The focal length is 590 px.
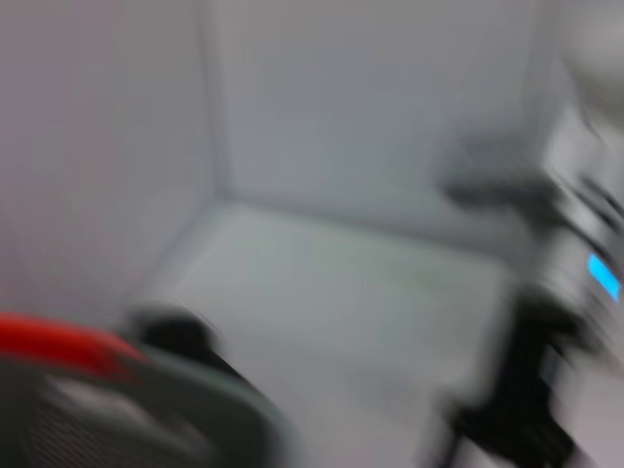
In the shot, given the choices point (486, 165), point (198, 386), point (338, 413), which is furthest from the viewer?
point (486, 165)

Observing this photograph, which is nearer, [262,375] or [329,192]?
[262,375]

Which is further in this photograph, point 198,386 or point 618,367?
point 618,367

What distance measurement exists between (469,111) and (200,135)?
35.4 centimetres

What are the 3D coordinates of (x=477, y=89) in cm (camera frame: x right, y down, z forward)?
(19.3, -16.6, 67.4)

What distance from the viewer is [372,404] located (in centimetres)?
59.8

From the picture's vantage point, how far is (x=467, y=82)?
0.674 m

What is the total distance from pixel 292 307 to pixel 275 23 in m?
0.339

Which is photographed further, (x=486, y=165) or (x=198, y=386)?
(x=486, y=165)

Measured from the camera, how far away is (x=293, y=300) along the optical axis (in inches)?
28.57

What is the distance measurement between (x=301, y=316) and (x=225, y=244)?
18.0 centimetres

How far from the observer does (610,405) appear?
1.993 ft

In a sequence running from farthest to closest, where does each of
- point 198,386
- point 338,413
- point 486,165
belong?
point 486,165 → point 338,413 → point 198,386

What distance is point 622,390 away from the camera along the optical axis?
2.048 feet

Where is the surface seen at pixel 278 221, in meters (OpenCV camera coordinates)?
(-0.039, -0.022, 0.855)

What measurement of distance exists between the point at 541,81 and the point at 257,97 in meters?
0.337

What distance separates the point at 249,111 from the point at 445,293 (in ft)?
1.130

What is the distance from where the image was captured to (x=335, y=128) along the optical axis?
0.753 m

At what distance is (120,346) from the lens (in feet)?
1.320

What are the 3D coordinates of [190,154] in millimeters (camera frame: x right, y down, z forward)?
(-154, -111, 801)

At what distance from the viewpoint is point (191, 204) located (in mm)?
817

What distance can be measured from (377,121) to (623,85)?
264mm

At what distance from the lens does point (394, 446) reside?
55.8 centimetres
